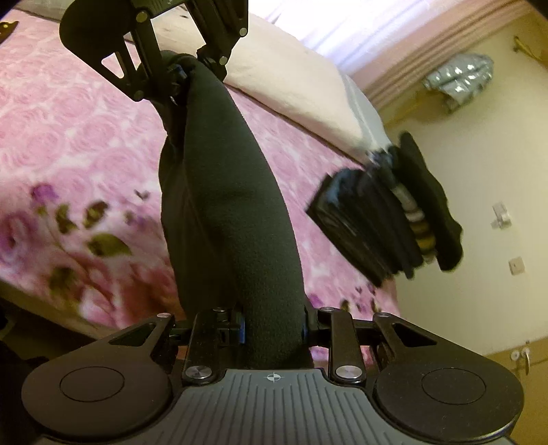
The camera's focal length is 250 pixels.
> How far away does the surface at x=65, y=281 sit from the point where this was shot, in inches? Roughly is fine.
about 12 in
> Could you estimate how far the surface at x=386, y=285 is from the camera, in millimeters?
about 814 mm
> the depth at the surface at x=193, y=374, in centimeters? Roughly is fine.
about 6 cm
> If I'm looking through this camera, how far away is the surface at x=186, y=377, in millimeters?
about 55 mm
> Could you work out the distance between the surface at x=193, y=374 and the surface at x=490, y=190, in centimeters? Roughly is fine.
about 203 cm
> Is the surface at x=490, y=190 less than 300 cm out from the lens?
yes
